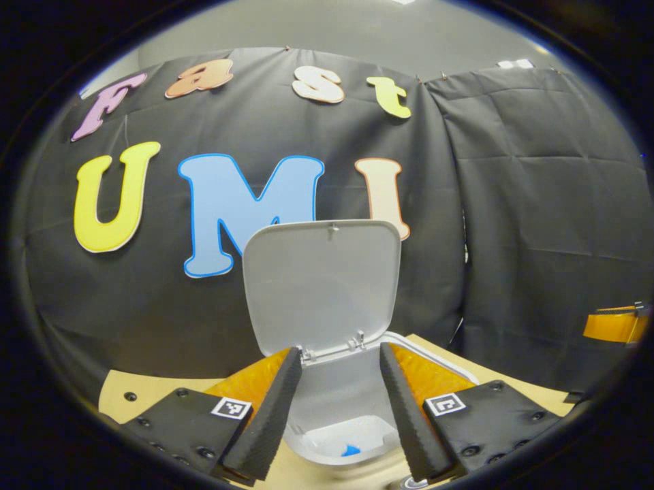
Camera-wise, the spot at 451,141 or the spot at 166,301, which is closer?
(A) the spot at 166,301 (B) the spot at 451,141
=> A
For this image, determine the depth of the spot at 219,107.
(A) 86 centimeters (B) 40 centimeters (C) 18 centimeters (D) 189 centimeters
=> B
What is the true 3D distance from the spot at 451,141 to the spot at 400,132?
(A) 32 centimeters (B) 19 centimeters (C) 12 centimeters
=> B
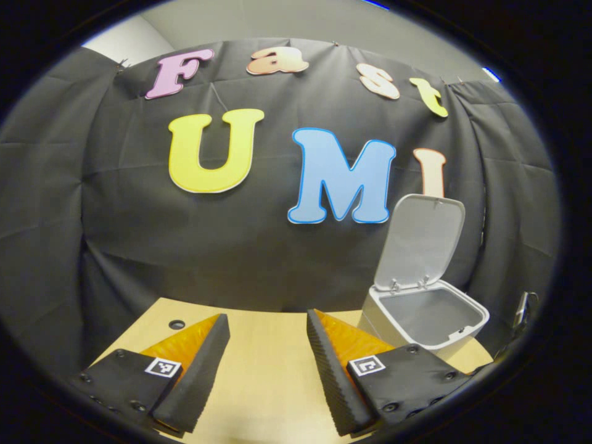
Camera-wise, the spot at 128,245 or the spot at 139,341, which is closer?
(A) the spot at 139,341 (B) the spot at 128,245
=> A
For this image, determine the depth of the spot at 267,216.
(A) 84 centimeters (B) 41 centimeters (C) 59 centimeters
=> C
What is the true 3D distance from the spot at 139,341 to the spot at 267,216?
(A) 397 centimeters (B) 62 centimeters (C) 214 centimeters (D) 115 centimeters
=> B
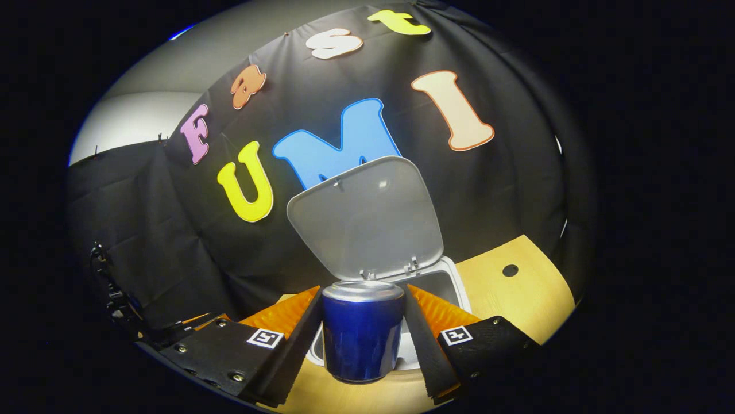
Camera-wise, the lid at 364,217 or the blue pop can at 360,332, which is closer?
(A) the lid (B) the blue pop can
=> B
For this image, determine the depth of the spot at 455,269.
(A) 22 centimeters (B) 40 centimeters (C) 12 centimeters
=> A
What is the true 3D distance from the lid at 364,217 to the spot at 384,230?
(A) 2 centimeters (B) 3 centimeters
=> B
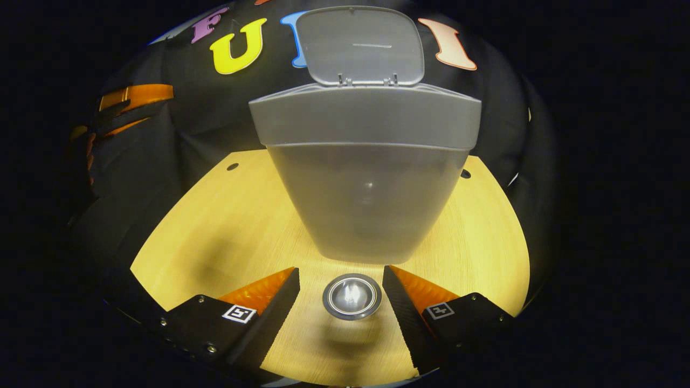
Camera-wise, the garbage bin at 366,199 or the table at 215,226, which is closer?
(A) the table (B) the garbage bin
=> B
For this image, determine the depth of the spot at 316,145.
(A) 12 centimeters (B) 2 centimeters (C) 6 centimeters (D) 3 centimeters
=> A
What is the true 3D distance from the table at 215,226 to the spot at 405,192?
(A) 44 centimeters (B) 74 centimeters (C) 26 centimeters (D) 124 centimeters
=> A
